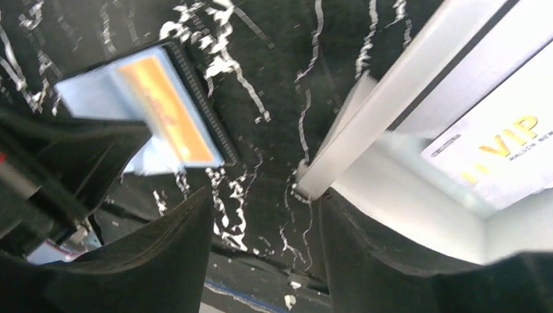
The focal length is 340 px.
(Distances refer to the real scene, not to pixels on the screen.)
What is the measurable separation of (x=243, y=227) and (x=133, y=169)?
11.9 cm

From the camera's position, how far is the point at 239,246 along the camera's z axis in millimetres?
333

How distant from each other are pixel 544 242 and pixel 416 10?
12.3 centimetres

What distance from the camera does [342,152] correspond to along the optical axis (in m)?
0.126

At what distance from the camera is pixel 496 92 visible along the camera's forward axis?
0.152 m

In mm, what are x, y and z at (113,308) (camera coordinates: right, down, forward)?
(-28, 26, 57)

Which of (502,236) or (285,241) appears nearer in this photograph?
(502,236)

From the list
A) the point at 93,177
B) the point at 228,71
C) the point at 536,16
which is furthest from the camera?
the point at 93,177

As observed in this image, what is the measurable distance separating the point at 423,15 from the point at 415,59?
0.236ft

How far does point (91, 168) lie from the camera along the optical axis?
0.764 ft

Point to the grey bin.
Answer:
[391, 76]

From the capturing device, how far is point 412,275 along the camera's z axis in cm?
5.6

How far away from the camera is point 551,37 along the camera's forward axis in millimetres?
134

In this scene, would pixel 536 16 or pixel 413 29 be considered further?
pixel 413 29

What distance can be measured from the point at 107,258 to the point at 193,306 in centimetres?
5.1

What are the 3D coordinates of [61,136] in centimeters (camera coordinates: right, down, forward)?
(-13.1, -1.2, 20.1)

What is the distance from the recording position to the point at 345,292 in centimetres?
10.2

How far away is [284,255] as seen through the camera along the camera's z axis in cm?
31.1
